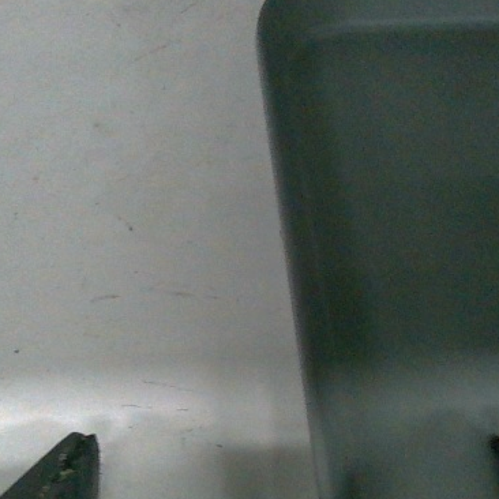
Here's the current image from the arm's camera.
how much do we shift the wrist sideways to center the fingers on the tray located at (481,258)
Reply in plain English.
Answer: It comes to 4.7 centimetres to the right.
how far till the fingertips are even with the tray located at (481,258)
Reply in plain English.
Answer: Something like 4.2 centimetres.
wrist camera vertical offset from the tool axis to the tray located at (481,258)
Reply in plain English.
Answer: Looks like 1.8 centimetres up.
